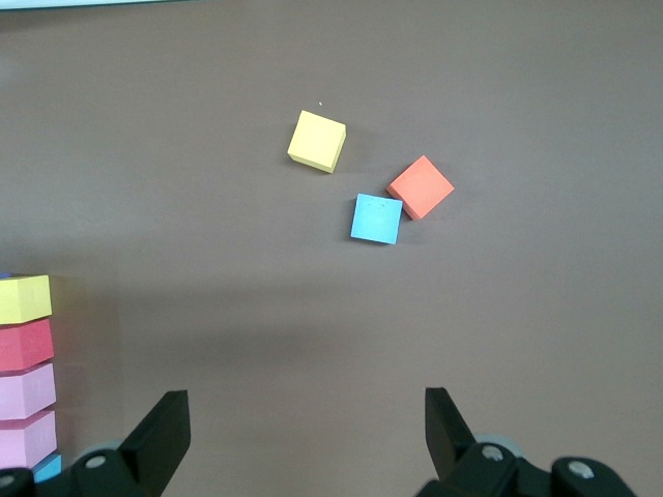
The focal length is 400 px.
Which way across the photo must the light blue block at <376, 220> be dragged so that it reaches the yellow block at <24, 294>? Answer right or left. Left.
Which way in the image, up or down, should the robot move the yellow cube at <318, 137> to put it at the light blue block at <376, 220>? Down.
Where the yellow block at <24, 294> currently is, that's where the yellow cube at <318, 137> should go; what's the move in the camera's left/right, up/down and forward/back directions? Left by 0.426 metres, down by 0.215 metres, forward by 0.038 metres.
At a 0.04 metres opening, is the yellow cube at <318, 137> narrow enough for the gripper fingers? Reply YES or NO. NO.
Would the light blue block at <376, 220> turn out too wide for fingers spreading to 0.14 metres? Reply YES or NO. NO.
